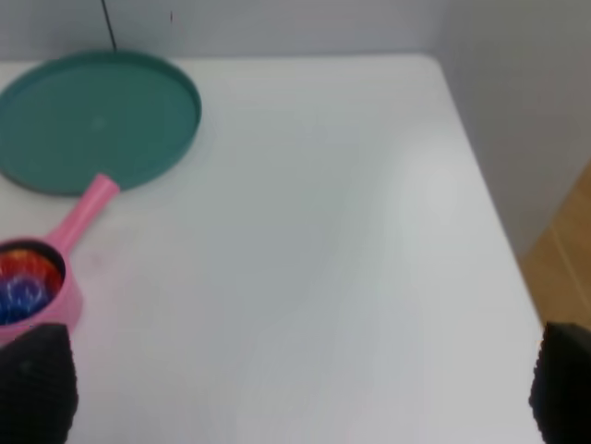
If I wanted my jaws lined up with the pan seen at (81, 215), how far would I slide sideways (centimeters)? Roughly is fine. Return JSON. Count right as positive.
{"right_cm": -18}
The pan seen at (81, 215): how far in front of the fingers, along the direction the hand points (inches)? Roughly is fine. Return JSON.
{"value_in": 13}
